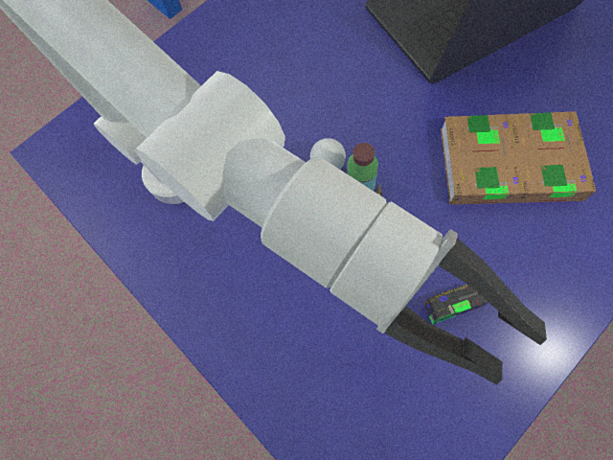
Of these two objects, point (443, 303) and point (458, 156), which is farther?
point (458, 156)

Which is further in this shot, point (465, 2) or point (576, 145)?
point (465, 2)

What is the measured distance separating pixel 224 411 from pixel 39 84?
62.58 inches

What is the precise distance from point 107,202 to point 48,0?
46.4 centimetres

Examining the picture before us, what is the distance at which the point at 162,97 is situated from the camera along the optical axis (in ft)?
1.022

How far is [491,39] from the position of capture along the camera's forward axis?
0.741 meters

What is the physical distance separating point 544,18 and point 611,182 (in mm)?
312

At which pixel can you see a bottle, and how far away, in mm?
[363,165], 626 mm

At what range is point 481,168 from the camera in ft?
2.249

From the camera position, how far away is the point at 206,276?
692mm

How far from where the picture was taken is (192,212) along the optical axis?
733 mm

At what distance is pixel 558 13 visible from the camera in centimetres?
80.1

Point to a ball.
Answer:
(329, 151)

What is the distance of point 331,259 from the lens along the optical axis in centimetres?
28.5

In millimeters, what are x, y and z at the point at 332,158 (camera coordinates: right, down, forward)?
(41, -110, 692)

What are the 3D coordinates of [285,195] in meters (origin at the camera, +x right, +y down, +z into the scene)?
(-0.013, -0.022, 0.287)

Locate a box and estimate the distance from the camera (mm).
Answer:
(453,303), 611 mm

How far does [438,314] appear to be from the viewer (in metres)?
0.607

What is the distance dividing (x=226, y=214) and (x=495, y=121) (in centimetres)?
45.4

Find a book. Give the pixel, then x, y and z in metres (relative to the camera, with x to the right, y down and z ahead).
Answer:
(515, 158), at (0.320, -0.109, 0.687)

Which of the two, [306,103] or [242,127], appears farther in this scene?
[306,103]
